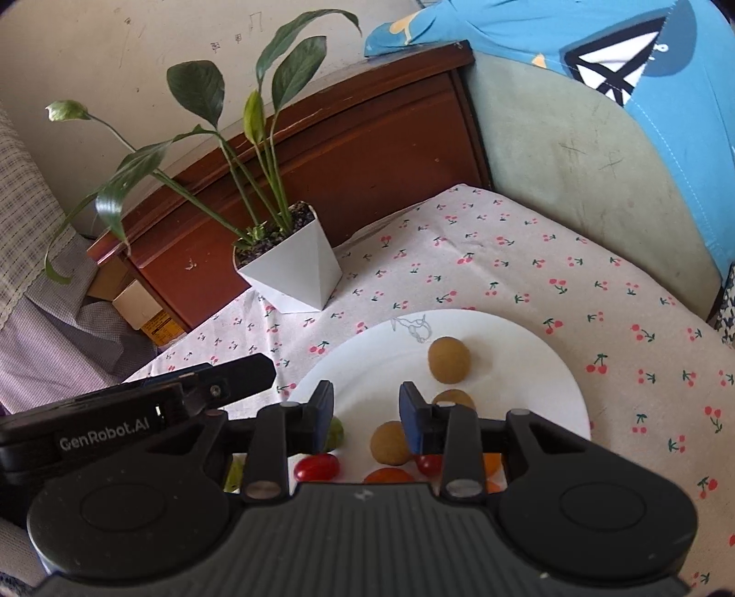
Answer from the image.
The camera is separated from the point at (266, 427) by 3.2 inches.
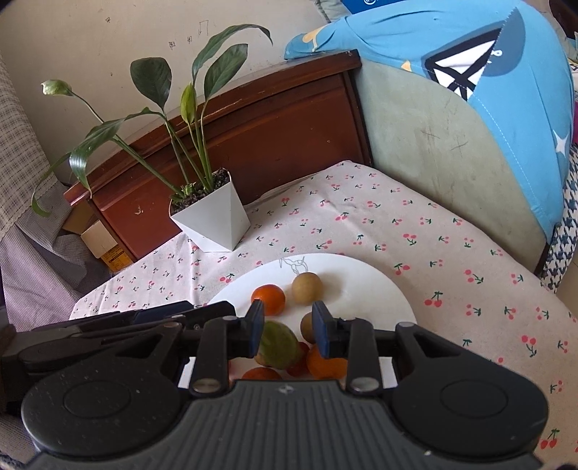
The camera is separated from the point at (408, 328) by 3.3 inches.
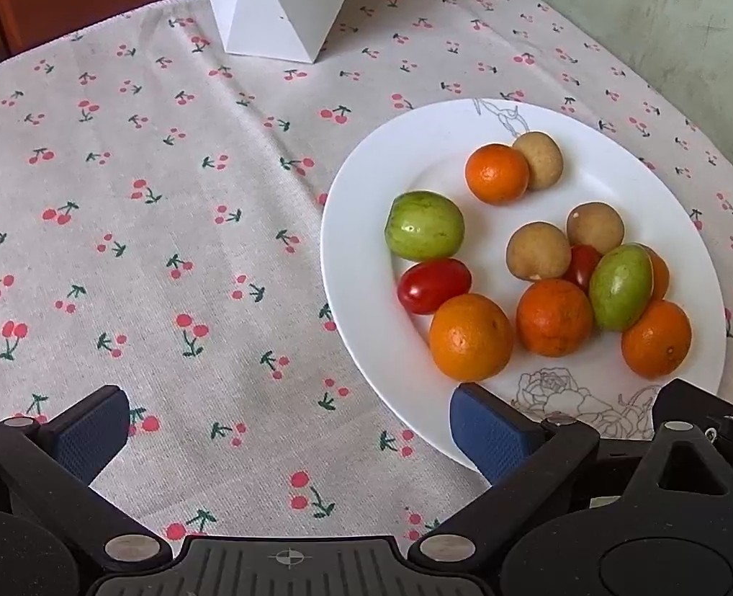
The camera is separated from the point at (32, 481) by 2.7 inches.
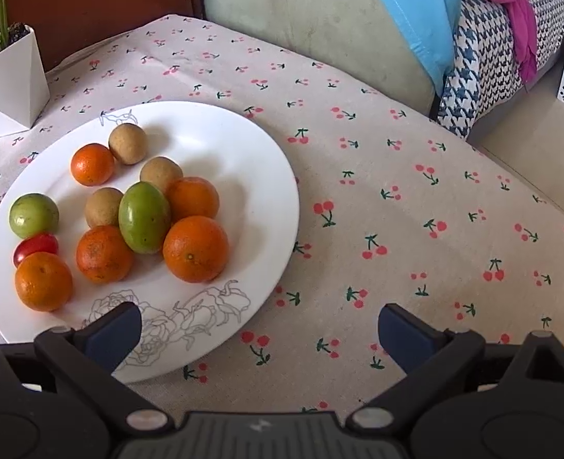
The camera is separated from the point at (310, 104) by 11.2 inches.
